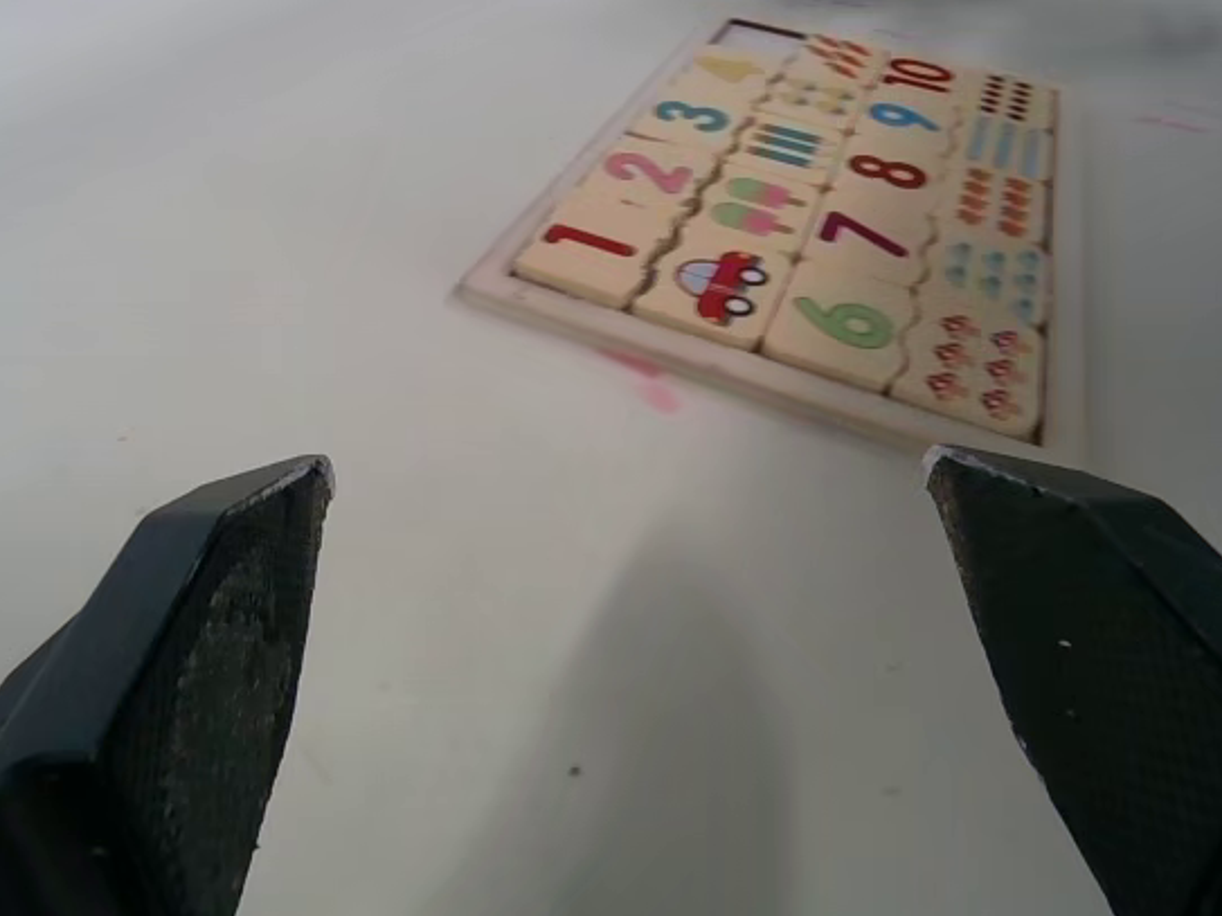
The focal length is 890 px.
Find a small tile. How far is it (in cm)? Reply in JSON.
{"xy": [842, 322], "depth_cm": 19.3}
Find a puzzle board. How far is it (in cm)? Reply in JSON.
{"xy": [827, 226], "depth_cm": 22.2}
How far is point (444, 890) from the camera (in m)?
0.108
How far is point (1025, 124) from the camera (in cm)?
27.4
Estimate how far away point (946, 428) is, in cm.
17.4
